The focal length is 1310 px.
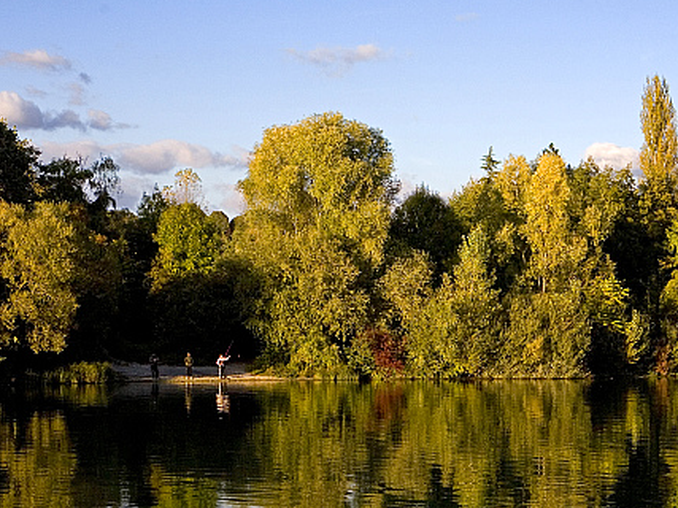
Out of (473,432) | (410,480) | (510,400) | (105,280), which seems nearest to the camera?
(410,480)

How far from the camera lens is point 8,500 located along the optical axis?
23599 mm

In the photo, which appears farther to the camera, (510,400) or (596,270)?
(596,270)

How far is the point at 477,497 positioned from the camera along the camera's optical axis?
24.0 meters

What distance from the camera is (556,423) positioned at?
41.1 m

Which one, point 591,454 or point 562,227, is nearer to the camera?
point 591,454

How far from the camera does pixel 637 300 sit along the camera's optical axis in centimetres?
7591

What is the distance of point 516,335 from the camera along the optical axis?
70.1m

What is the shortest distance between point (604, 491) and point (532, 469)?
3776 millimetres

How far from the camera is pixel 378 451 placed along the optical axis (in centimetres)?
3248

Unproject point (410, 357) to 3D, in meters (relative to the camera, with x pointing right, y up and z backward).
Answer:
(3.89, -5.66, -70.73)

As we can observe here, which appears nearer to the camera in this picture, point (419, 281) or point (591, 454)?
point (591, 454)

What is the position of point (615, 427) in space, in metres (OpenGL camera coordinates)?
(8.35, -5.25, -39.01)

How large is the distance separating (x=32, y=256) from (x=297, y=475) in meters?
38.0

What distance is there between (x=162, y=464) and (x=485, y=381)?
41848 mm

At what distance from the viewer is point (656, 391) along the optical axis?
6031 centimetres

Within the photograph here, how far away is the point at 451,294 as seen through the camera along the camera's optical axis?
230ft

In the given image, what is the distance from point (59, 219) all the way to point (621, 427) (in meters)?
34.0

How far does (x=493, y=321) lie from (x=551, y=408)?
22680mm

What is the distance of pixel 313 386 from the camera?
6566cm

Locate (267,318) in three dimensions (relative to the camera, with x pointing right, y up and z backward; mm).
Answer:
(-3922, -3550, -71960)

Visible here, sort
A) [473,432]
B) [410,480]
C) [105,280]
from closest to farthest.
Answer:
[410,480] → [473,432] → [105,280]

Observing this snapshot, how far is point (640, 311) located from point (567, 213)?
7.24m
